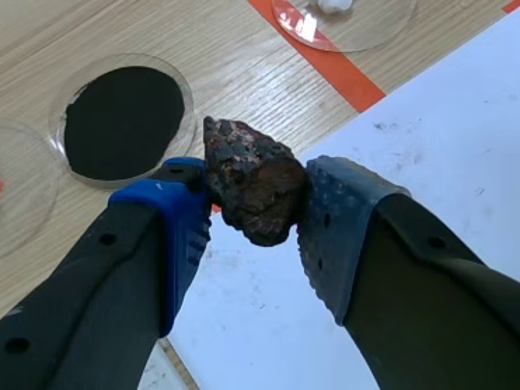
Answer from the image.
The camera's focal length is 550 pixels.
Input: Hey, how wide's the rough dark brown mineral at 254,176? Measure in centimetres. A rough figure will do.
Output: ~3 centimeters
